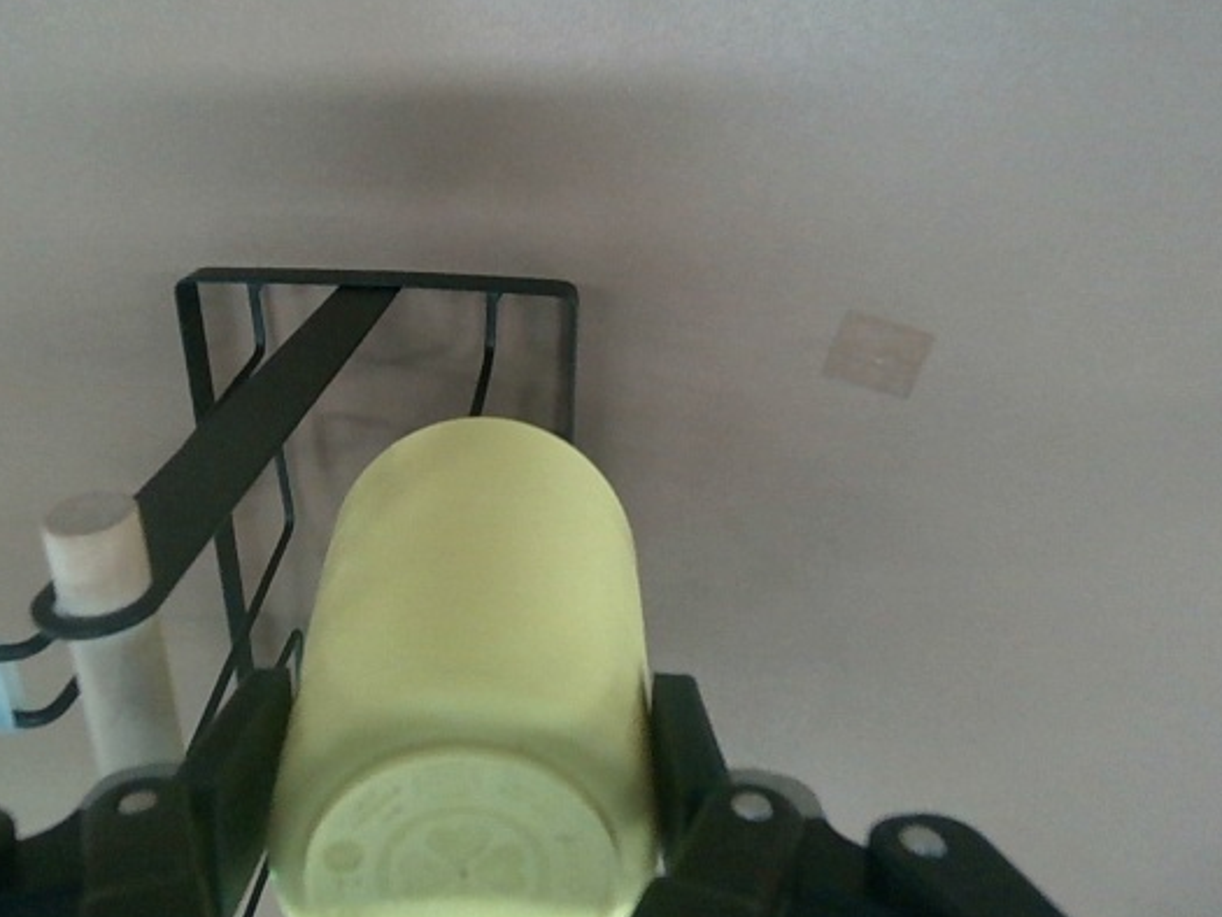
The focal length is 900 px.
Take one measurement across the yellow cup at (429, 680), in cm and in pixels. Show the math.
True size ≈ 5.4 cm
Edges: (301, 680), (645, 680)
Size in the image = 645 - 301 = 344 px
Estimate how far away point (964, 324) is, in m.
0.281
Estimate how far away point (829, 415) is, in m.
0.298
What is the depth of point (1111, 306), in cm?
27.4
